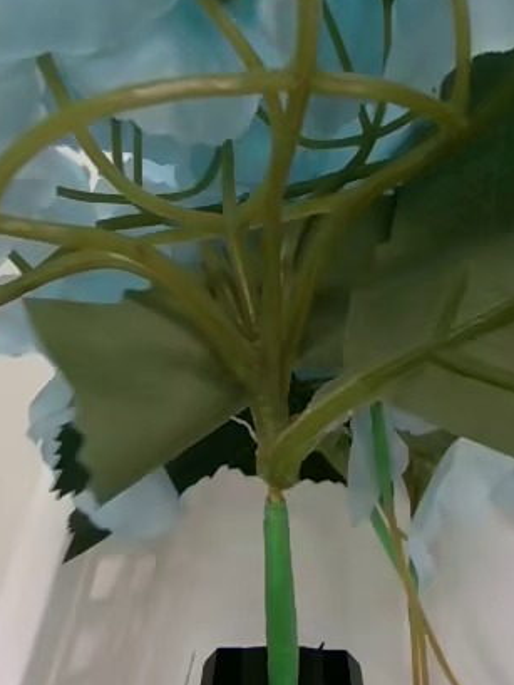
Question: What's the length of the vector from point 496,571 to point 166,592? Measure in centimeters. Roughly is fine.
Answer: It comes to 15 cm.

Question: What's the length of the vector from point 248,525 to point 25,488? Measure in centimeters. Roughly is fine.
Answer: It comes to 11 cm.

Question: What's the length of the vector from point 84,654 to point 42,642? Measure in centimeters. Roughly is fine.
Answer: It comes to 4 cm.

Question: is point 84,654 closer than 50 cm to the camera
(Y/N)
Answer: Y

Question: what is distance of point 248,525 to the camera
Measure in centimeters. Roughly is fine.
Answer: 31 cm from the camera.

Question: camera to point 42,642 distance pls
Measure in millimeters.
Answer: About 211 mm from the camera.

